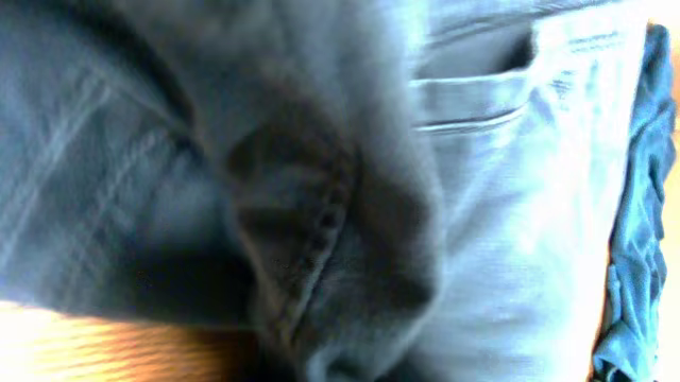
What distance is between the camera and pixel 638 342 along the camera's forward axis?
1.316 ft

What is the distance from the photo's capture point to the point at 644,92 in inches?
16.01

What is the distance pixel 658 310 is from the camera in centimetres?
43.4

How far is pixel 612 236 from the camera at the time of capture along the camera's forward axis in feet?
1.323

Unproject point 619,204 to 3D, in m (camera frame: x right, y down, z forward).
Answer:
(0.322, 0.014, 0.393)

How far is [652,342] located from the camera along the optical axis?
422mm

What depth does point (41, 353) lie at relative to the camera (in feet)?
0.245

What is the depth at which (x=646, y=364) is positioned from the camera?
0.409m

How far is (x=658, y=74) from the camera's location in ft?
1.342

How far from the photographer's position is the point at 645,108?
15.98 inches

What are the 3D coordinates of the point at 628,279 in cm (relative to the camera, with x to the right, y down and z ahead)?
(34.0, 10.4, 40.2)
